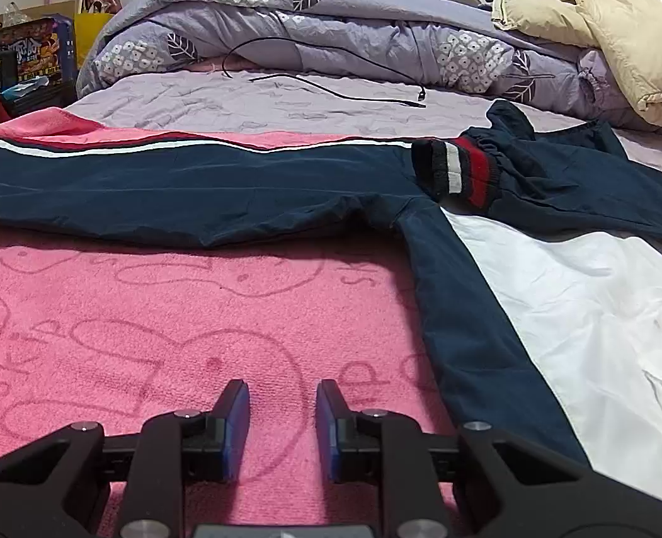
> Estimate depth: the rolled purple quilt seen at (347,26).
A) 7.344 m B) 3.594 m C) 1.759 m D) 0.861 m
D)
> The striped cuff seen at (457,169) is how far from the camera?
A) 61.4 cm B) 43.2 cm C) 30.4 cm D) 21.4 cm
C)
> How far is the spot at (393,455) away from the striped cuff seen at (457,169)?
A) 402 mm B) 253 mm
B)
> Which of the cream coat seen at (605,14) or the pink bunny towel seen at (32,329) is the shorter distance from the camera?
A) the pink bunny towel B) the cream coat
A)
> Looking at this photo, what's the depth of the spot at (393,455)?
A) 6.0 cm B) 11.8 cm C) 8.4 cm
C)
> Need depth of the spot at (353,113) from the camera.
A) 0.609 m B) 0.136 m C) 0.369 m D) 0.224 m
A)
